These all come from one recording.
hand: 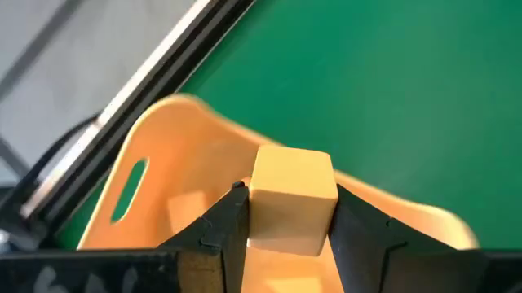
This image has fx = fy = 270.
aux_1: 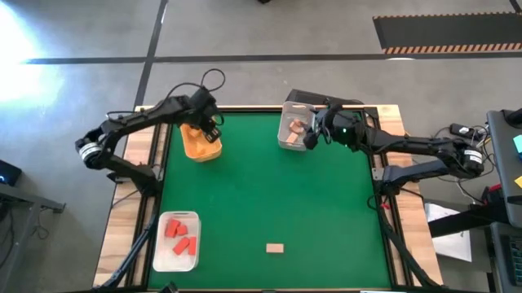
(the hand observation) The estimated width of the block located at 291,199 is 2.9 cm.
